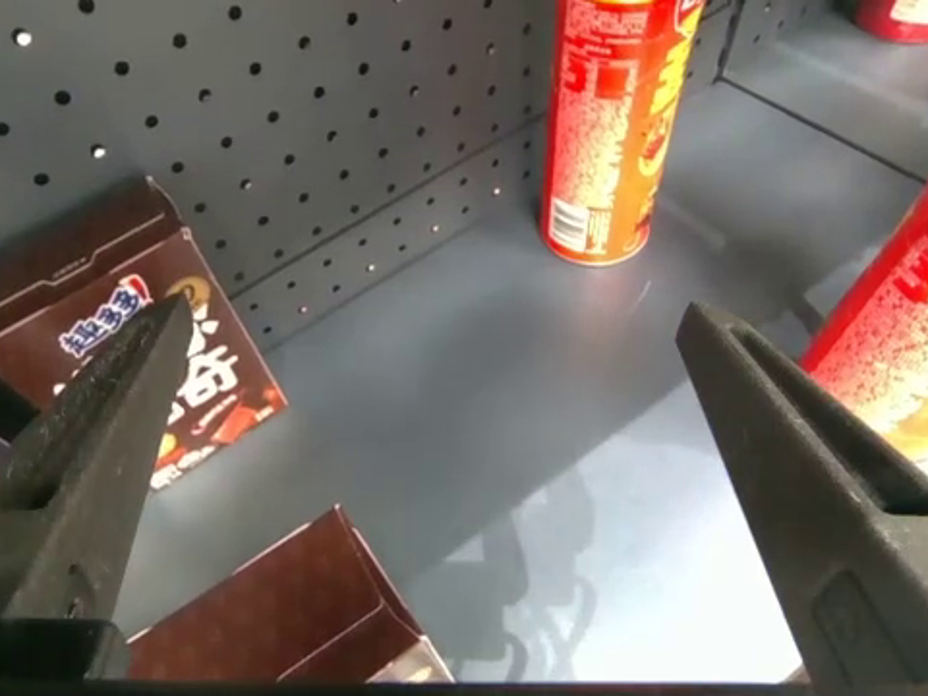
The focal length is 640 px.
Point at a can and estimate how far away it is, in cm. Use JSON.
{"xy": [623, 37], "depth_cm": 27.1}
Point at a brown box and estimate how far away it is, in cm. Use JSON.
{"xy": [57, 292], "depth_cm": 23.8}
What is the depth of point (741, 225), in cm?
38.8
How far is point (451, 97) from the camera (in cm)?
34.2
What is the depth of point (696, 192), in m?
0.408
